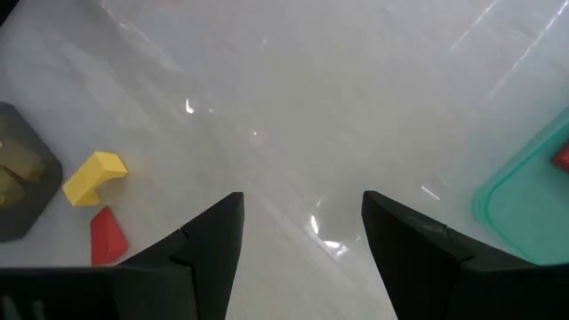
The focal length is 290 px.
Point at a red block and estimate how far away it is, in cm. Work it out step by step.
Location: (106, 236)
Endpoints: (91, 236), (124, 236)
Size in pixels = 124 - 91 = 33 px
Physical size ≈ 3.9 cm
Depth = focal length × physical size / size in pixels = 290 × 3.9 / 33 = 34.3 cm
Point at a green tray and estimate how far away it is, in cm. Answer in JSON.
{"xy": [524, 200], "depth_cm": 22.5}
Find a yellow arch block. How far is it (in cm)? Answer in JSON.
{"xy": [93, 176], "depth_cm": 31.6}
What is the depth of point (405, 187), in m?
0.26
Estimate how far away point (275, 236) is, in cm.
28.5
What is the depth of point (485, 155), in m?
0.24
